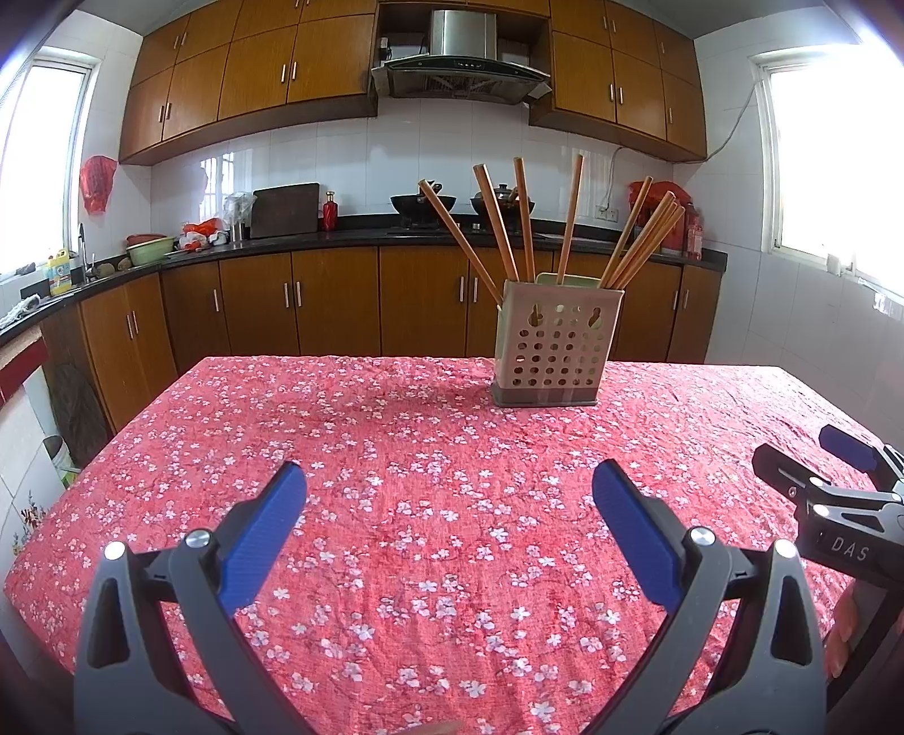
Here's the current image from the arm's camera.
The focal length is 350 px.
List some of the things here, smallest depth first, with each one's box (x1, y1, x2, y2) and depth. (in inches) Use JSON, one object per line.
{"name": "red floral tablecloth", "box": [6, 357, 875, 735], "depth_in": 8.2}
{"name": "brown wooden chopstick", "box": [473, 164, 519, 282], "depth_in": 10.8}
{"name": "brown wooden chopstick", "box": [615, 202, 685, 289], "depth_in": 10.8}
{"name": "beige plastic utensil holder", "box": [491, 274, 624, 407], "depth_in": 14.2}
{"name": "black wok", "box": [391, 182, 457, 224], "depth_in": 57.8}
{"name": "black wok", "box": [471, 184, 535, 232], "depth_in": 59.3}
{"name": "red plastic bag", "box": [629, 181, 693, 251], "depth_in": 64.8}
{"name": "dark cutting board", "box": [250, 183, 320, 239], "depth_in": 65.2}
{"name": "red bottle", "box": [323, 191, 338, 231], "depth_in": 66.1}

